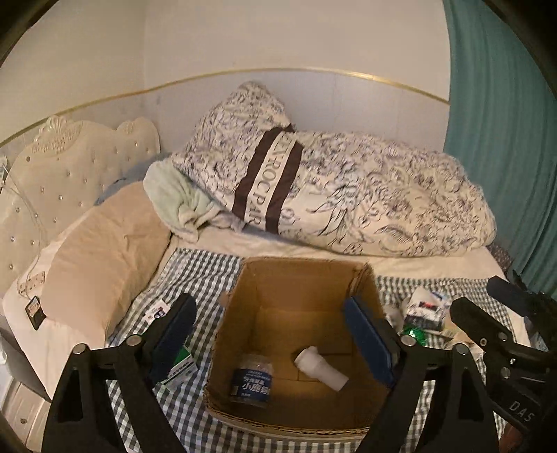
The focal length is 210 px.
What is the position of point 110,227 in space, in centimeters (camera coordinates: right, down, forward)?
(-46.2, -3.6, 49.9)

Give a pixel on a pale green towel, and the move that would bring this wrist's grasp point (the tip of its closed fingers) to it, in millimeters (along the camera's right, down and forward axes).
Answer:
[178, 198], offset (-287, -162, 490)

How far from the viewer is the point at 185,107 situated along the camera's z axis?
3.857 ft

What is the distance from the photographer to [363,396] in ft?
0.824

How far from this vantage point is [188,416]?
0.827 feet

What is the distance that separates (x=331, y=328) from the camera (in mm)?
405

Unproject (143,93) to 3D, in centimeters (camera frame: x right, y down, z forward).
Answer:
(-95.1, -109.4, 112.2)

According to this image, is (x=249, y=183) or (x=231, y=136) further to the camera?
(x=231, y=136)

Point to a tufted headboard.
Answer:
[70, 187]

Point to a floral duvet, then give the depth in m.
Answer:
(348, 198), 0.543 m

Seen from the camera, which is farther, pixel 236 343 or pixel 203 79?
pixel 203 79

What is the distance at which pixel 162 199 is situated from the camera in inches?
23.59

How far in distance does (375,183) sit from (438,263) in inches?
13.37

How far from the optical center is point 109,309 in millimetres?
330

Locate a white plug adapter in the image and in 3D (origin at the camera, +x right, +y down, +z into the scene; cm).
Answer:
[320, 369], at (8.5, 21.8, 30.5)

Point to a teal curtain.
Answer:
[505, 139]

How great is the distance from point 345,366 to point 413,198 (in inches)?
21.31

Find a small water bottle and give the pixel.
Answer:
[254,380]

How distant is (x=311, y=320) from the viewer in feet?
1.387

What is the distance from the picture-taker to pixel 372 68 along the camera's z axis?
2.592ft

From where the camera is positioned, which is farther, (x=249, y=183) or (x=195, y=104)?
(x=195, y=104)

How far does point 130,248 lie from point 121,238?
0.157 feet

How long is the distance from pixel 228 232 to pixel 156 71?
1412mm
